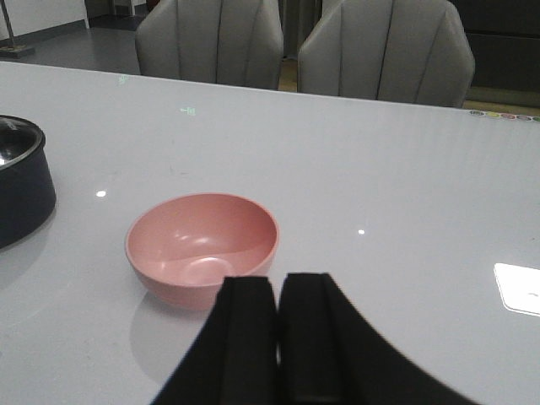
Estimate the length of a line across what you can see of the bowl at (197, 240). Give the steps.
True size ≈ 13.3 cm
Edge pixels: (142, 281), (263, 207)
Size in pixels = √((263 - 142)² + (281 - 207)²) = 142 px
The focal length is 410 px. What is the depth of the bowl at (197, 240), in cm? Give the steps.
Distance = focal length × true size / size in pixels = 410 × 13.3 / 142 = 38.4 cm
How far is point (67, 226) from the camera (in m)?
0.47
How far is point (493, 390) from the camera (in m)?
0.31
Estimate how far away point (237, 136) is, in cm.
68.6
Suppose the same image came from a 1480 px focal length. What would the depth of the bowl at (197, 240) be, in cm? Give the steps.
Distance = focal length × true size / size in pixels = 1480 × 13.3 / 142 = 138.6 cm
